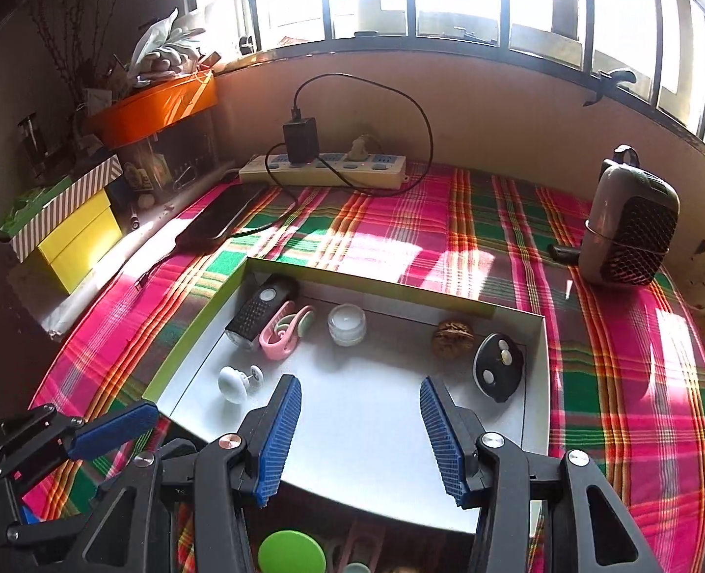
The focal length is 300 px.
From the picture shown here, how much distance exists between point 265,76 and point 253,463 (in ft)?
1.923

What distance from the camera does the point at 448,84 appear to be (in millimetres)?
371

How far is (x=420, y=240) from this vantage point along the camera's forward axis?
30.8cm

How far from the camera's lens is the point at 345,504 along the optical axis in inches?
4.42

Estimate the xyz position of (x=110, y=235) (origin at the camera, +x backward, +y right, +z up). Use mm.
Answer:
(-370, -393, 91)

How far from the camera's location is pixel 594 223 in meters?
0.219

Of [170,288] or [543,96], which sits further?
[543,96]

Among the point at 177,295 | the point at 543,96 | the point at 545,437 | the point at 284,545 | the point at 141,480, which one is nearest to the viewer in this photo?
the point at 141,480

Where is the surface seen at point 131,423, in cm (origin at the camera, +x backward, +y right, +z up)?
(-11.1, -11.3, -6.7)

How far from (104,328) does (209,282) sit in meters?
0.143

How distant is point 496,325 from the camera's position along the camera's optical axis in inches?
7.82

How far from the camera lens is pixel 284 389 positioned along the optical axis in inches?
4.10

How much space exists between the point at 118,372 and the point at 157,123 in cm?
38.2

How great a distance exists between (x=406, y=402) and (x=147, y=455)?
0.511 feet

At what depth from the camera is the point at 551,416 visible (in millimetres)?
162

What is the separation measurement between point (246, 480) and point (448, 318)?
0.591 feet

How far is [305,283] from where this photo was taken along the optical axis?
0.792 feet

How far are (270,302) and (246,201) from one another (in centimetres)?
21.4

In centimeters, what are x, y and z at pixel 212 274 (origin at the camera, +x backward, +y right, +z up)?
(-29.1, -14.5, 1.4)

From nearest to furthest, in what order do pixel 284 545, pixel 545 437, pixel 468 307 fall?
pixel 284 545 < pixel 545 437 < pixel 468 307

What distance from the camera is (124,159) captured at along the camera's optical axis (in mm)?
413

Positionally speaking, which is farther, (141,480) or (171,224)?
(171,224)

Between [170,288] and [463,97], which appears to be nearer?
[170,288]
